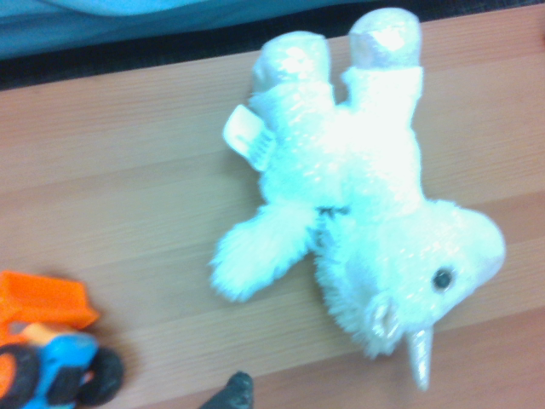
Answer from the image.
- The spot at pixel (311, 193) is how far from the camera? No need to be exact.
- Around 27 centimeters.
- The toy at pixel (357, 204) is how far from the camera? No need to be exact.
- Around 27 centimeters.
- The spot at pixel (356, 168) is how far from the camera? No need to be exact.
- Around 27 centimeters.
- The spot at pixel (298, 339) is how far from the camera? No need to be exact.
- Around 30 centimeters.
- The spot at pixel (128, 113) is how far from the camera? No need to be exact.
- Around 33 centimeters.
- The spot at pixel (94, 232) is how far from the camera? No need to be exact.
- Around 31 centimeters.
